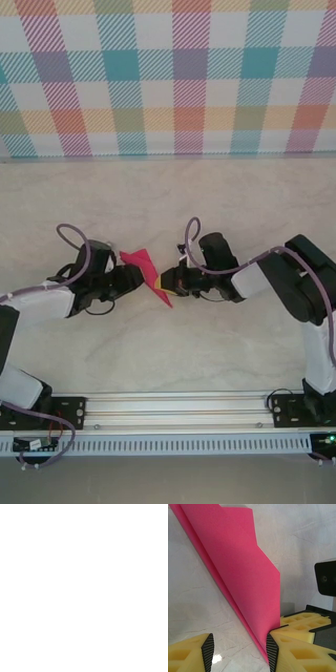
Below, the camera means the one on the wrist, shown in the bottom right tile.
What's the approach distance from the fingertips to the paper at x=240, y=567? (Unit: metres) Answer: 0.039 m more.
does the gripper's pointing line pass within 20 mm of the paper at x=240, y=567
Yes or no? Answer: No
